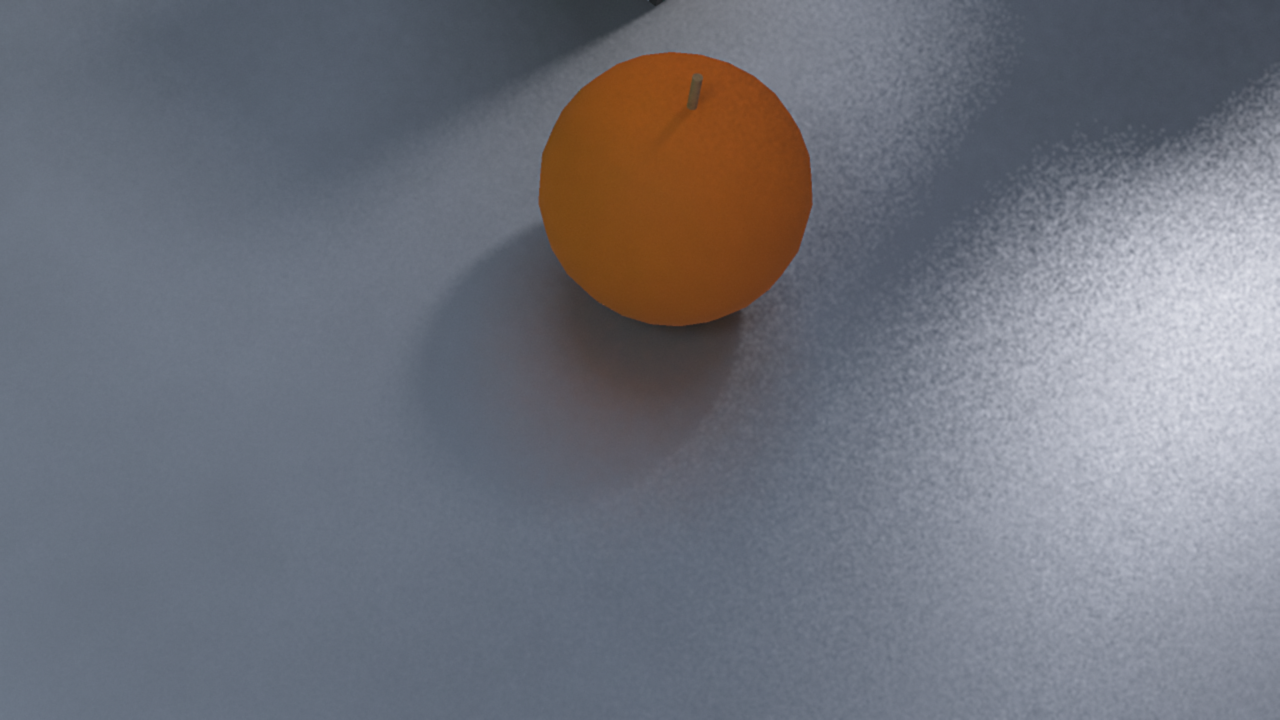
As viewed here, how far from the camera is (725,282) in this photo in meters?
0.41

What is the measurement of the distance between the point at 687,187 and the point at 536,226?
7.4 centimetres

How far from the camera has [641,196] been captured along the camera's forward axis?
15.74 inches

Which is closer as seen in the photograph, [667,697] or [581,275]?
[667,697]

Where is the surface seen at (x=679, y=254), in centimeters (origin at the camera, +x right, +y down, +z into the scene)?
(0.9, -2.5, 40.3)

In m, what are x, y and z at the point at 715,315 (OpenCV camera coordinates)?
(0.019, -0.011, 0.425)

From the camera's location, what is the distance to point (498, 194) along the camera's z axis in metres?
0.47

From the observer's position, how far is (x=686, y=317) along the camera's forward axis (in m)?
0.42

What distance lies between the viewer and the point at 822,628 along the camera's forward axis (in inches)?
15.99

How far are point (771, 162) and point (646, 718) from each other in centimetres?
13.3

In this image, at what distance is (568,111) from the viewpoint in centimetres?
42.1

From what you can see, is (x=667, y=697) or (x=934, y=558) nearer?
(x=667, y=697)

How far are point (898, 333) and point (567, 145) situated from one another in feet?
0.35

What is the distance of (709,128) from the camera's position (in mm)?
403

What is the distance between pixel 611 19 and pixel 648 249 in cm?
12.7

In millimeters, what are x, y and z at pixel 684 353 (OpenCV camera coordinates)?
(12, -2, 444)

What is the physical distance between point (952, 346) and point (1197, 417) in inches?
2.63

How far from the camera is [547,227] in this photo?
1.391 ft

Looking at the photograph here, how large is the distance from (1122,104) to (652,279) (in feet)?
0.60

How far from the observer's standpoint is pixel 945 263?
0.47m
